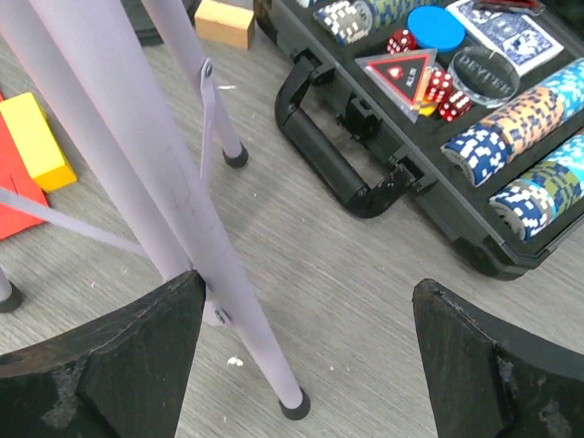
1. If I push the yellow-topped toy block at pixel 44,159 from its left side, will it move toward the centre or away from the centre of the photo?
toward the centre
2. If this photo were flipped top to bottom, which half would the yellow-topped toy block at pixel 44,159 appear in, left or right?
left
